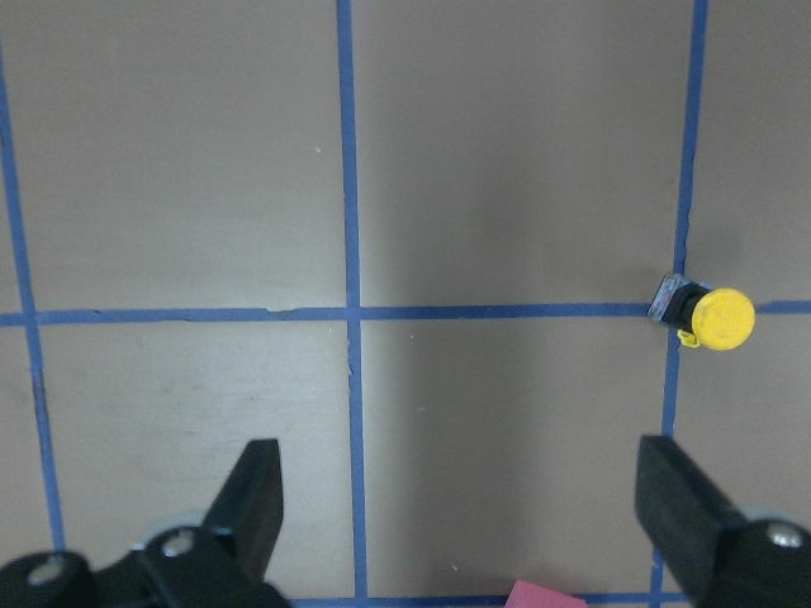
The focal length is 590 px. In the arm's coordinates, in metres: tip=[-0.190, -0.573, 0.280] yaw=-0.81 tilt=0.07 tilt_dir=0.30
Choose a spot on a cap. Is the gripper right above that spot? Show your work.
Cap: at (725, 310)
Spot straight below the gripper: (429, 299)
Gap right in the image: about 0.179 m
Gap up in the image: about 0.001 m
Image right, in the arm's axes = (cos(yaw), sin(yaw)) = (cos(-0.81), sin(-0.81)) = (0.689, -0.724)
Image up, in the arm's axes = (-sin(yaw), cos(yaw)) = (0.724, 0.689)
Move = gap right * image right + gap up * image up = 0.179 * (0.689, -0.724) + 0.001 * (0.724, 0.689) = (0.124, -0.129) m
Goal = tip + move = (-0.190, -0.573) + (0.124, -0.129) = (-0.066, -0.702) m
Length of the move = sqrt(0.124^2 + (-0.129)^2) = 0.179 m
Lined up (within 0.02 m)? 0.179 >= 0.02, so no
